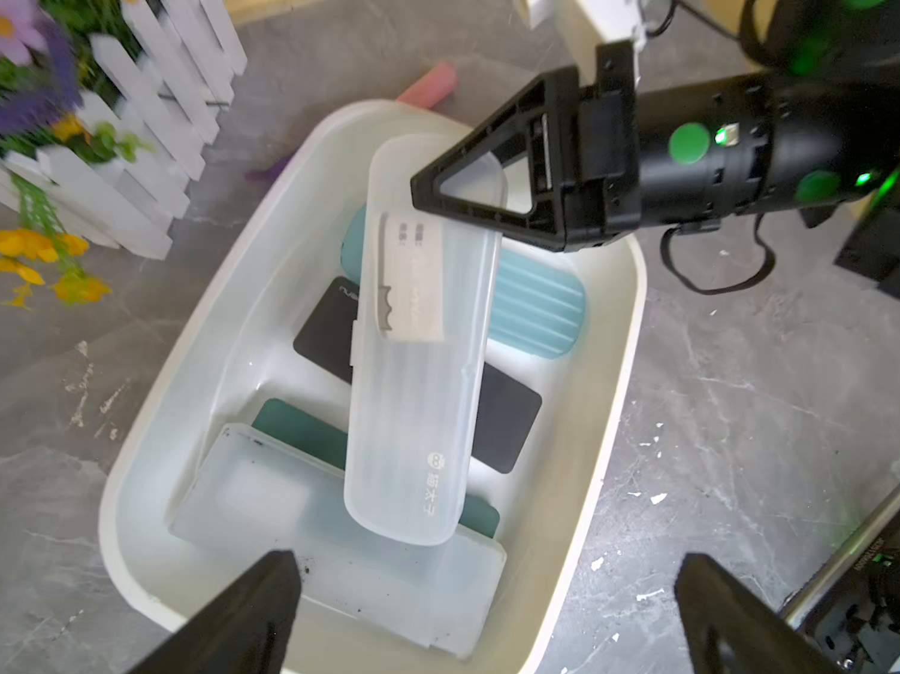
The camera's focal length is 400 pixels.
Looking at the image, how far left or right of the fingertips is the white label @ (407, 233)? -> 38 mm to the left.
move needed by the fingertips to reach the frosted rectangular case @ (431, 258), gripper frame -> 26 mm to the left, 32 mm up, 146 mm forward.
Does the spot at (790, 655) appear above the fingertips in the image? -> No.
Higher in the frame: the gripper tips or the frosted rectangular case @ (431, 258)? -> The frosted rectangular case @ (431, 258).
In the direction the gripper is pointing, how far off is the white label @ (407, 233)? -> Approx. 152 mm.
